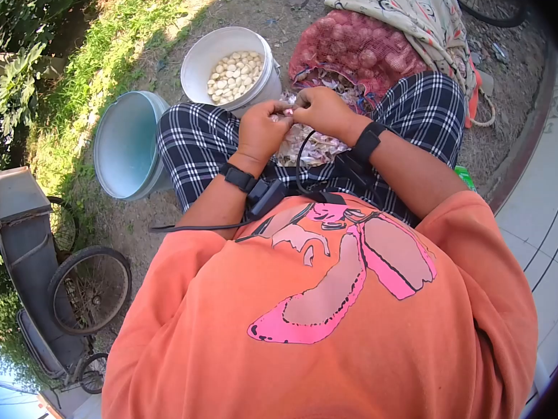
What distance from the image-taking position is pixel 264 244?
23.6 cm

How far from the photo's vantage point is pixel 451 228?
0.190 m

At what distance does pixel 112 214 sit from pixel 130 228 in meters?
0.170

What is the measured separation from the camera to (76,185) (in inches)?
39.05

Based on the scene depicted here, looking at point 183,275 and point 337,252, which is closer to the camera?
point 337,252

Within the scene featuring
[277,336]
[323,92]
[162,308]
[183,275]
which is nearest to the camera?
[277,336]

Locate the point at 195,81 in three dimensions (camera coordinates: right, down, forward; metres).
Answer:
(-0.243, -0.383, 0.549)

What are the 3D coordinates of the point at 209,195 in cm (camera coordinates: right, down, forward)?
(-10.2, -2.1, 31.7)

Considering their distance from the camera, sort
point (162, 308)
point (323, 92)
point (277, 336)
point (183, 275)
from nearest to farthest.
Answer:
point (277, 336), point (162, 308), point (183, 275), point (323, 92)

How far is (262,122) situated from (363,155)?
152 mm

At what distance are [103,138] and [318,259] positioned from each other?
689mm

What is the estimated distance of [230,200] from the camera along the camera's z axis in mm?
312

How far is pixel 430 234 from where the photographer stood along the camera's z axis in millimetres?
219

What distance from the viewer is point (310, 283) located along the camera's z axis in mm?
203

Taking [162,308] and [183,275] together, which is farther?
[183,275]

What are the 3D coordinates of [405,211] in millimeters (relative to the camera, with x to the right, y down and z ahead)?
(193, 3, 298)

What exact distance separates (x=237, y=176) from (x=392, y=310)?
254 mm

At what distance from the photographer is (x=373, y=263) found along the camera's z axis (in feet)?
0.562

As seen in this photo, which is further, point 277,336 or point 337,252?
point 337,252

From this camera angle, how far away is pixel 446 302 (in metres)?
0.122

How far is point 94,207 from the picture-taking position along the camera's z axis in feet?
3.242

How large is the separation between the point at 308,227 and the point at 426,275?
12.5 centimetres

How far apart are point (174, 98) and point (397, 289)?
38.90 inches
